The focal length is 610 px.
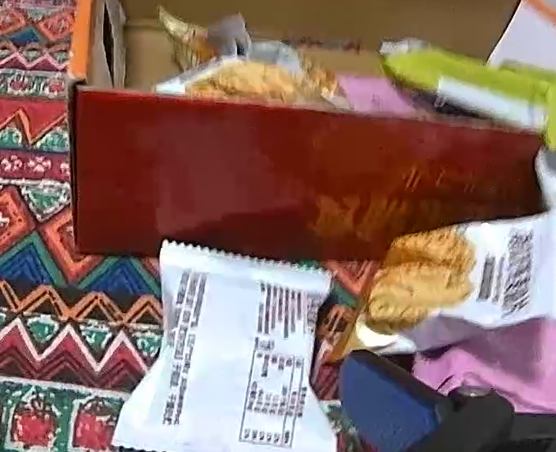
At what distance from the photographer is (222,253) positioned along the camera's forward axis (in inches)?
8.93

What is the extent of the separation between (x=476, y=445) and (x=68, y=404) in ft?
0.405

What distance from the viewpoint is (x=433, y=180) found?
222 mm

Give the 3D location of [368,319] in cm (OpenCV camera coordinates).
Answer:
(2.9, 2.9, 19.0)

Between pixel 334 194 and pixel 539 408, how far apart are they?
102 millimetres

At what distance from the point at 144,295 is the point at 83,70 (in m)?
0.079

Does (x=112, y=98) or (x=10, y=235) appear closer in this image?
(x=112, y=98)

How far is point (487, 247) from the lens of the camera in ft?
0.671

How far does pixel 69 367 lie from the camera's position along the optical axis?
0.176 metres

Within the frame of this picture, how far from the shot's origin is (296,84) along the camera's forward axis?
0.236 meters

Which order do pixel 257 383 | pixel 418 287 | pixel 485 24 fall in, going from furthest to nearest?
1. pixel 485 24
2. pixel 418 287
3. pixel 257 383

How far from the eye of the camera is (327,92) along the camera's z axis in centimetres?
26.7

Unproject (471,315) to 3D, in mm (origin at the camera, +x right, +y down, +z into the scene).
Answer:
(59, 27, 179)

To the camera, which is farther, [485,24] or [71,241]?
[485,24]

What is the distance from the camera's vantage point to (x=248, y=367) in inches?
6.84

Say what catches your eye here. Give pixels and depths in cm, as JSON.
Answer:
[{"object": "box", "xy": [288, 174], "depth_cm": 20.7}, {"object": "white packet", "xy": [234, 367], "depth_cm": 17.3}]

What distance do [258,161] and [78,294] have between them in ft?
0.249

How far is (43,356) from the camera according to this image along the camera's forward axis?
0.177 metres
